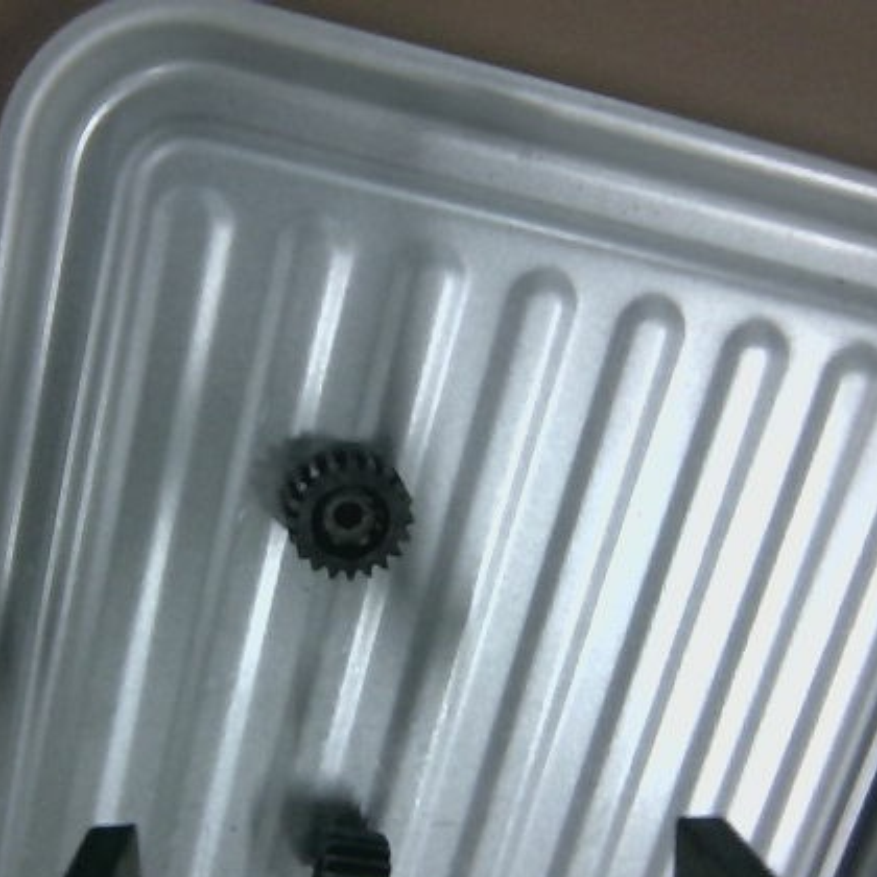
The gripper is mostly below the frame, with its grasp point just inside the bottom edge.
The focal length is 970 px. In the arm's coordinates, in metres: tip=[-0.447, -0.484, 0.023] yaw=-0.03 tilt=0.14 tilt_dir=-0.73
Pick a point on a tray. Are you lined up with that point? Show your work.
Tray: pixel (138, 253)
Going straight down, the gripper lands at: (377, 775)
Offset right in the picture ≈ -0.039 m
Offset up in the picture ≈ 0.098 m
Picture right, in the arm's axes = (cos(yaw), sin(yaw)) = (cos(-0.03), sin(-0.03)) = (1.000, -0.030)
Picture up, in the arm's axes = (-sin(yaw), cos(yaw)) = (0.030, 1.000)
Move = offset right × picture right + offset up × picture up = -0.039 × (1.000, -0.030) + 0.098 × (0.030, 1.000) = (-0.036, 0.099) m
Target = tip + move = (-0.447, -0.484) + (-0.036, 0.099) = (-0.483, -0.385) m
Length of the move = √((-0.036)² + 0.099²) = 0.105 m
Lined up (within 0.02 m)? 0.105 ≥ 0.02, so no
